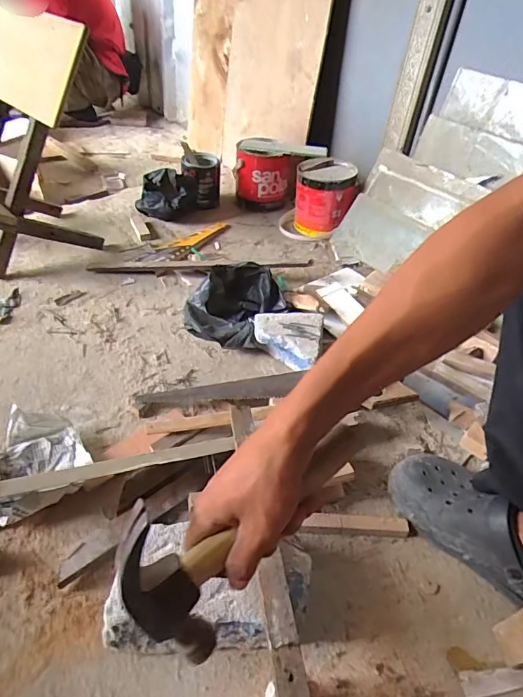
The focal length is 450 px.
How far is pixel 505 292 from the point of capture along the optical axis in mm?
328

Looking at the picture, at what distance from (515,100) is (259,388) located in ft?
2.653

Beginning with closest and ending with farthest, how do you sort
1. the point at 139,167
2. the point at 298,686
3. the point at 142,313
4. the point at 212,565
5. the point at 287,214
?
the point at 212,565
the point at 298,686
the point at 142,313
the point at 287,214
the point at 139,167

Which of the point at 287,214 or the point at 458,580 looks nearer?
the point at 458,580

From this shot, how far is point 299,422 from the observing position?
32.3 cm

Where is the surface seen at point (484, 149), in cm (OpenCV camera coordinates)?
(47.4, -42.3, 96.5)

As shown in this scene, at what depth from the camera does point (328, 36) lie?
123.5 cm

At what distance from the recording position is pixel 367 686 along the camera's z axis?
47.7cm

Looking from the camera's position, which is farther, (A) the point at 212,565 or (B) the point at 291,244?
(B) the point at 291,244

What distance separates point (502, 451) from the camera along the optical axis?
0.537m

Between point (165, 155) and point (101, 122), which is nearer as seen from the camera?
point (165, 155)

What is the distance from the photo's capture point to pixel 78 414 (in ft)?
2.335

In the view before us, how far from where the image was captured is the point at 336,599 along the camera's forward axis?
0.526 m

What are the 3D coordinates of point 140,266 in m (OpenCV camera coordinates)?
(-0.263, -0.179, 0.987)

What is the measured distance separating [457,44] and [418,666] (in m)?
1.171

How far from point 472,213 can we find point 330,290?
2.058ft

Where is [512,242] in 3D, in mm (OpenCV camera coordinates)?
(172, -73, 312)

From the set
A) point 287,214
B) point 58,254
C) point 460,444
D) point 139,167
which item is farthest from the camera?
point 139,167

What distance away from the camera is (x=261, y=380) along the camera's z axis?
0.733 m

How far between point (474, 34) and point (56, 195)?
1.122 m

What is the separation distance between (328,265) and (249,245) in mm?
204

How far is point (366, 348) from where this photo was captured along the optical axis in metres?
0.328

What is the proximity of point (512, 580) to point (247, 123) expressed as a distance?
1283 millimetres
